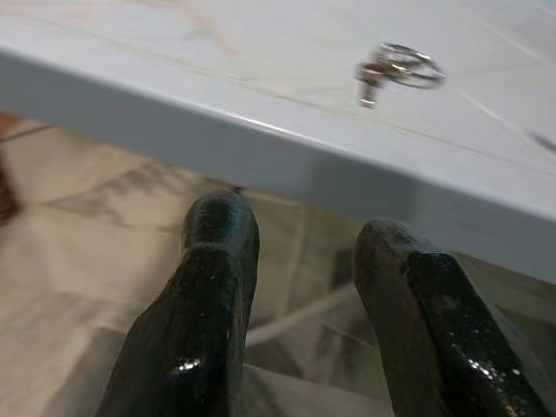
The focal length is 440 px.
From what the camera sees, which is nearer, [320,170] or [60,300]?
[320,170]

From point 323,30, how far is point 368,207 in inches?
5.69

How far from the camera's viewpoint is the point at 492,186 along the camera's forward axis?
21.1 centimetres

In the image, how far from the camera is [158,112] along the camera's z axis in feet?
0.68

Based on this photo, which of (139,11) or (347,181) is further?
(139,11)

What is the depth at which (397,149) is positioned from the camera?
0.714 ft

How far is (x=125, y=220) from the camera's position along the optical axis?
1040 mm

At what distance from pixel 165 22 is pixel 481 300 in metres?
0.25

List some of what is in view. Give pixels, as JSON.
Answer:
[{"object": "key ring", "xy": [395, 63]}]

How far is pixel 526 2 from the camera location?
426mm

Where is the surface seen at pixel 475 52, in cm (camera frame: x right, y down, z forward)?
(14.6, -11.5, 31.7)

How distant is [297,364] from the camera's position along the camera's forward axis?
901mm

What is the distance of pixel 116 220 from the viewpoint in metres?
1.03

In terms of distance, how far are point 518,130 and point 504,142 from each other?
0.02 meters

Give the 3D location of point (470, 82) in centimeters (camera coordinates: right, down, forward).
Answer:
(12.7, -8.3, 28.2)

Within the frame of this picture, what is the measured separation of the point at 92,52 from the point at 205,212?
0.570 feet

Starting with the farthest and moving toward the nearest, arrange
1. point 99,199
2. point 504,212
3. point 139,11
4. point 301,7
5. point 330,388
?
point 99,199
point 330,388
point 301,7
point 139,11
point 504,212

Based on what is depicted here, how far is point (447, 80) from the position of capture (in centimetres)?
27.8
